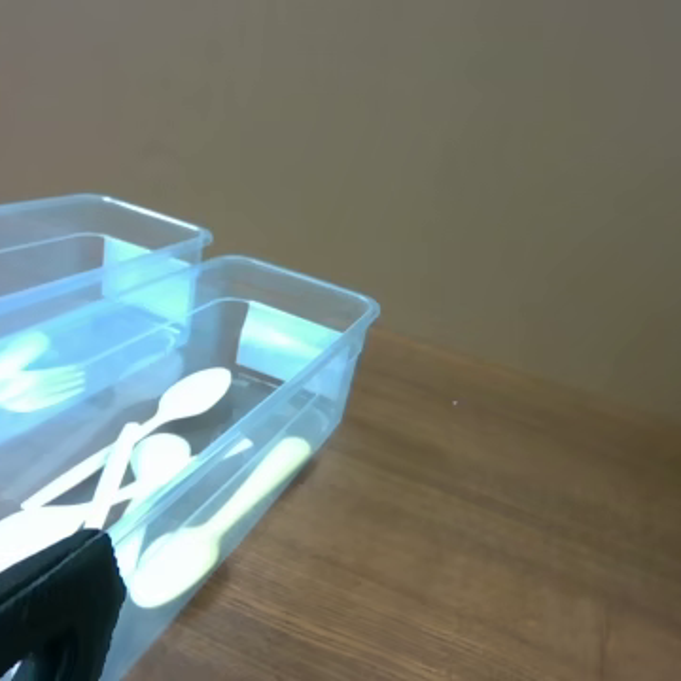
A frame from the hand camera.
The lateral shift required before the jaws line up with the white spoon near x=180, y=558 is 10.5 centimeters to the left.
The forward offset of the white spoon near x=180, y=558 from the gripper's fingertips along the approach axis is 13.2 centimeters.
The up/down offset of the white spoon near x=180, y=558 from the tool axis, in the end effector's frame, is 12.9 centimeters down.
